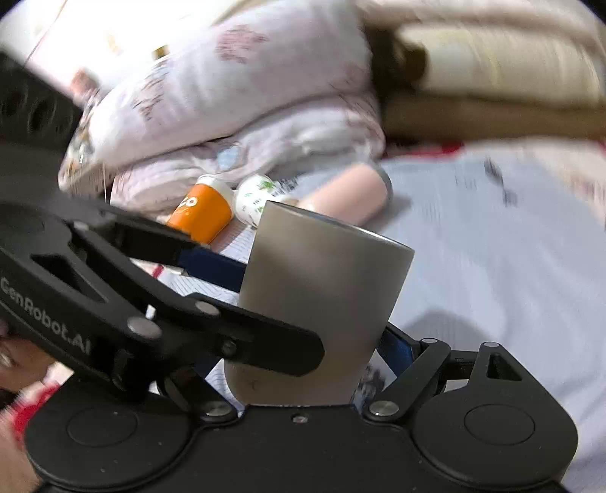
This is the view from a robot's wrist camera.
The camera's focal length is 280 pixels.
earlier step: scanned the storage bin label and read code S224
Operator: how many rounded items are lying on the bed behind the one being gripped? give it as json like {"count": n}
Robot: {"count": 3}
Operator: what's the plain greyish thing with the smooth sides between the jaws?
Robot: a grey cylinder, maybe a cup
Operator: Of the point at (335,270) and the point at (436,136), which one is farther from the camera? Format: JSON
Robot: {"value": "point at (436,136)"}
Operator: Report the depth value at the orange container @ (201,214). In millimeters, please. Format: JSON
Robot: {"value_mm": 370}
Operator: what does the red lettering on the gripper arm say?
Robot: the lettering is white, it says genrobot.ai
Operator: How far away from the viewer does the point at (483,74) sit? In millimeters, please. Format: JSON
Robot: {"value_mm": 351}
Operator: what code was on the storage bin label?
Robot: S224
